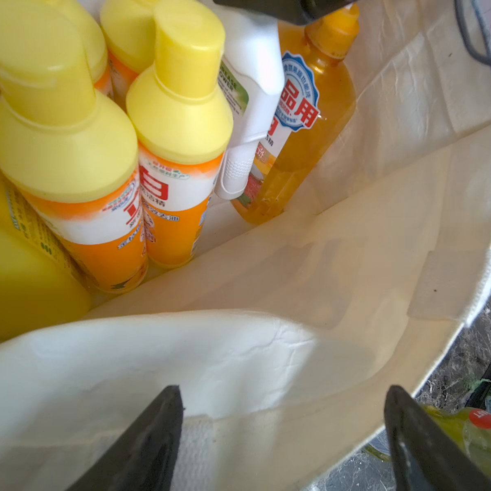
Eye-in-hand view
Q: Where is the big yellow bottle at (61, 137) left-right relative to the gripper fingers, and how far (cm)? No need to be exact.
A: That's 8 centimetres left.
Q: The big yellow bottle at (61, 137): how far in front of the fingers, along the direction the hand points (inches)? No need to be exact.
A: 2 inches more.
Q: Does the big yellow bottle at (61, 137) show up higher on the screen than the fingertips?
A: Yes.
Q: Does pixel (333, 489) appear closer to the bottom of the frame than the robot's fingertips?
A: Yes.
